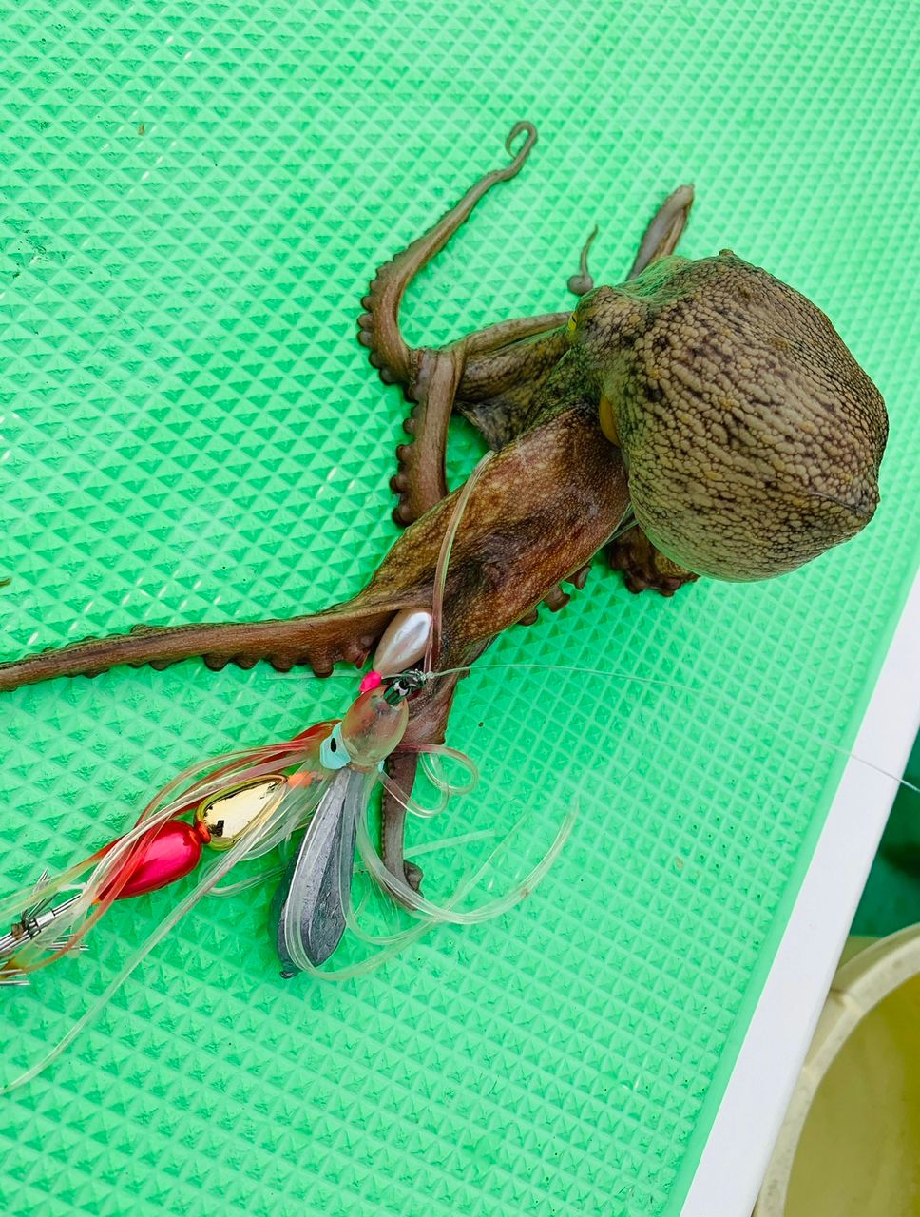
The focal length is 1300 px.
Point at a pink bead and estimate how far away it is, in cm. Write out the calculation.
Position in the image: (162, 859)
Opposite edges: (101, 895), (198, 830)
Size in pixels = sqrt((198 - 101)^2 + (895 - 830)^2) = 117 px
Actual size: about 2.7 cm
Depth = focal length * actual size / size in pixels = 1300 * 2.7 / 117 = 30.0 cm
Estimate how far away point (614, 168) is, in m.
0.39
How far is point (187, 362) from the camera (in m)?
0.34
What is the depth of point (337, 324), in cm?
35.1
